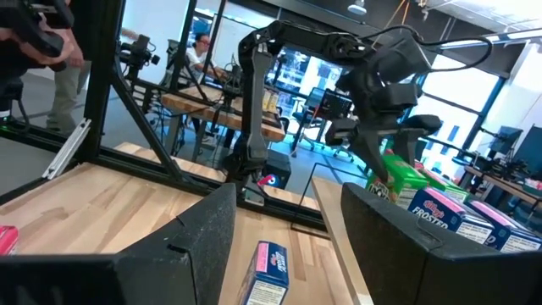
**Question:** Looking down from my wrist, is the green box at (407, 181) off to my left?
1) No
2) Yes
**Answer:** 1)

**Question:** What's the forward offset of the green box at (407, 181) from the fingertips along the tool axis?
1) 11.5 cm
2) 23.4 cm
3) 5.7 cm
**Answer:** 2)

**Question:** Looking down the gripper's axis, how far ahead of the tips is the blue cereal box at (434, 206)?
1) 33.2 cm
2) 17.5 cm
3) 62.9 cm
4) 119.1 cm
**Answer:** 2)

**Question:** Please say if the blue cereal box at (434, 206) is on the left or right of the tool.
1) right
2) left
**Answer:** 1)

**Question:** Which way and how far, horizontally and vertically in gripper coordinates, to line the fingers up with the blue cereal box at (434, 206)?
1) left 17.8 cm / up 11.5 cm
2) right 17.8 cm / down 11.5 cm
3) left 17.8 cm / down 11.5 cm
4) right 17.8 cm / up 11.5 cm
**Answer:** 2)

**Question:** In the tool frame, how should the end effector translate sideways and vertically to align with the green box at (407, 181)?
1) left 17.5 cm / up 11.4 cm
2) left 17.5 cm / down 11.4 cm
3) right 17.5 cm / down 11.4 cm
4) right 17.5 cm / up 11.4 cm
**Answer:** 3)

